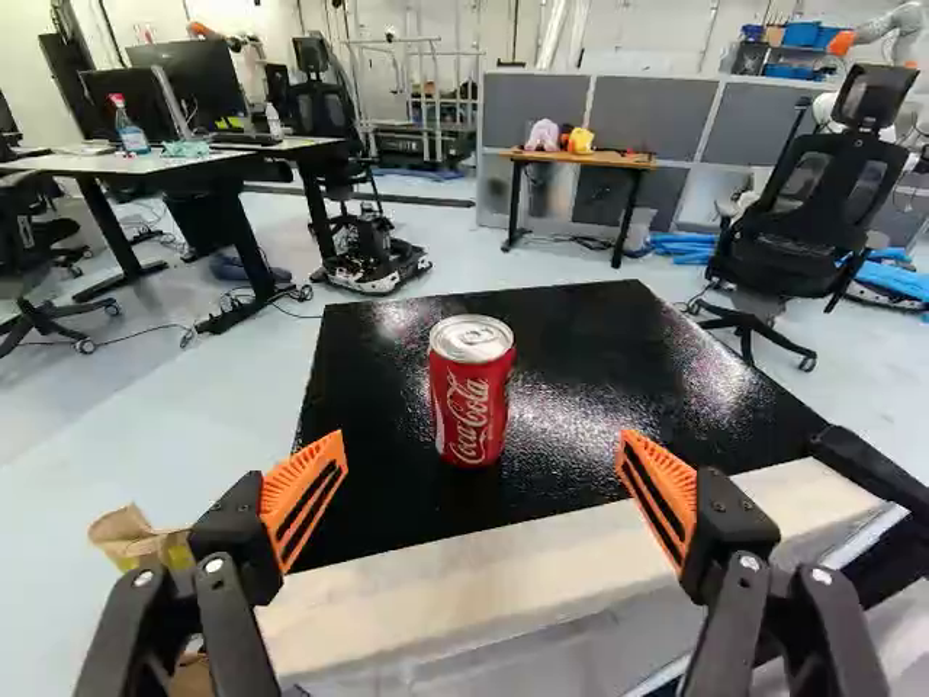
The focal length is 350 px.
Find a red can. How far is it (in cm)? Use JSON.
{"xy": [472, 349], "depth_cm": 21.5}
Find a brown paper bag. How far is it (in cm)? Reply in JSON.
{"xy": [124, 533], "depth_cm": 71.6}
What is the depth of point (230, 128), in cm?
172.7
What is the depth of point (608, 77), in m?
2.39
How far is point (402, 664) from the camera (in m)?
0.18
